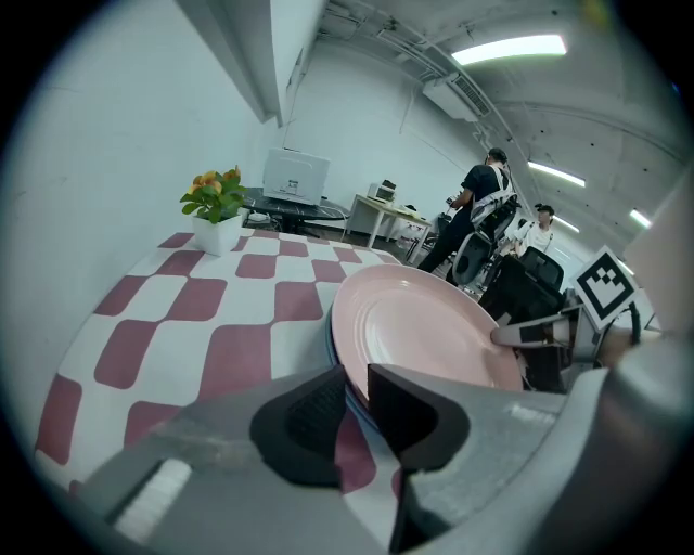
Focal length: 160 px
Please report the distance between the lens and the surface at (467, 154).
252.9 cm
Depth to the surface at (296, 302), please.
22.0 cm
Let me know the depth of the surface at (241, 304).
18.3 cm
